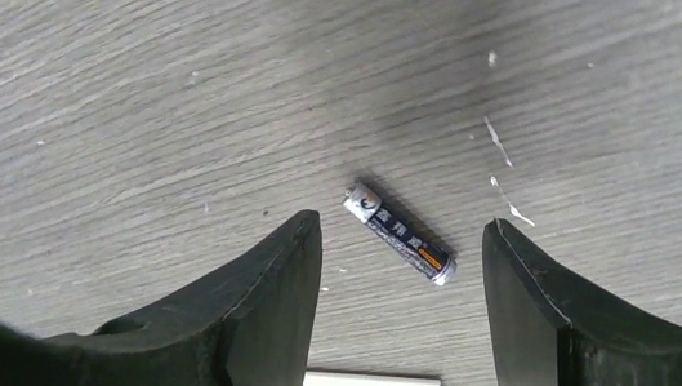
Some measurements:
Prompt: From the camera, how far is the point at (8, 254) (centimeters)? Reply in plain English.
Response: The depth is 25.3 cm.

Prompt: Which one is farther, camera-wise: the battery @ (400, 231) or the point at (489, 41)? Reply in plain English.
Response: It's the battery @ (400, 231).

Prompt: what is distance of the point at (61, 125) to the camera
Use centimeters. Reply in plain English.
Response: 21.0 cm, roughly.

Prompt: what is distance of the point at (224, 140) to the camera
Use centimeters. Reply in plain English.
Response: Somewhere near 19.1 cm.

Prompt: need distance the point at (482, 61) to the battery @ (400, 231)
Use centimeters. Reply in plain English.
Response: roughly 6.0 cm

Prompt: Find which of the point at (482, 61) and the point at (8, 31) lies farther from the camera. Reply in plain English.
Response: The point at (8, 31) is the more distant one.

Prompt: At what distance from the camera does the point at (620, 335) appear (centimeters)? Reply in plain English.
Response: Looks like 6.7 cm.

